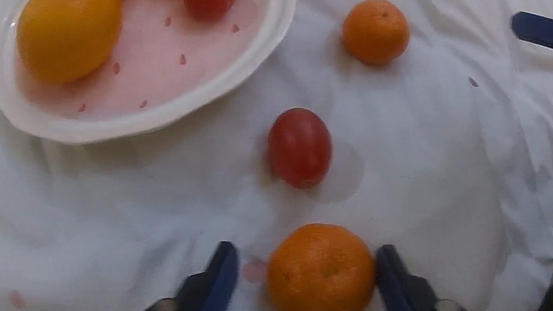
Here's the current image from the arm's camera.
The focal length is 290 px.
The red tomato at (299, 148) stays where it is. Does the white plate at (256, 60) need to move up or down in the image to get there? down
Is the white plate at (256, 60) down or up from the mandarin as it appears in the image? up
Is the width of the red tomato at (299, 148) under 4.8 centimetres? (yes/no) Yes
